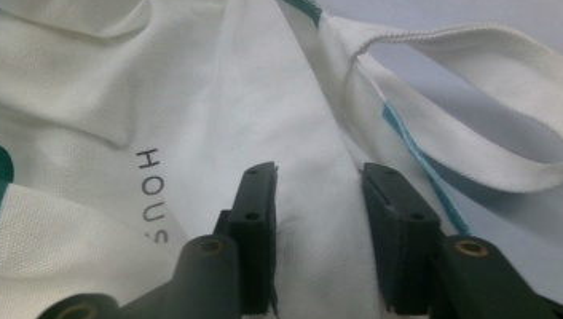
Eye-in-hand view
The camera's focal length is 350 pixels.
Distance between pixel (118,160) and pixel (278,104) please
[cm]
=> Around 6.8cm.
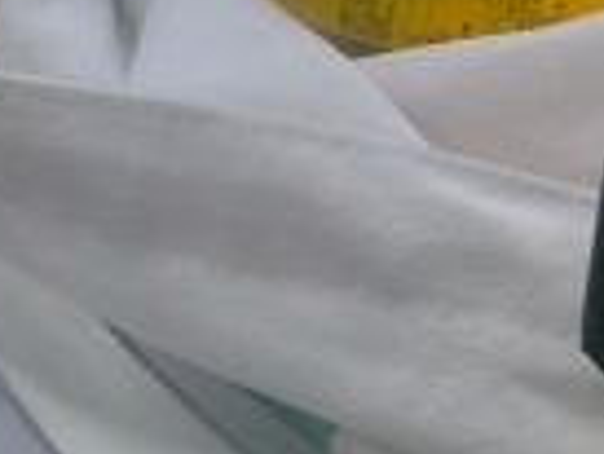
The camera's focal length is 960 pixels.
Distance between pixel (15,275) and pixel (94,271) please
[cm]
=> Around 5.4cm.
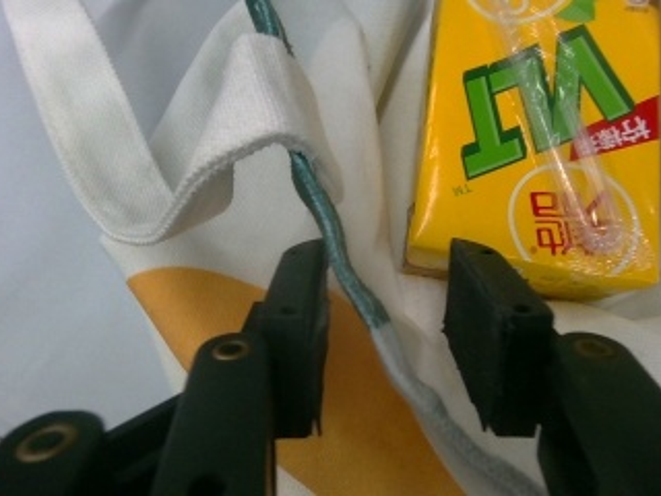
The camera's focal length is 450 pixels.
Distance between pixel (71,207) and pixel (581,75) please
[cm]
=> Around 17.7cm.
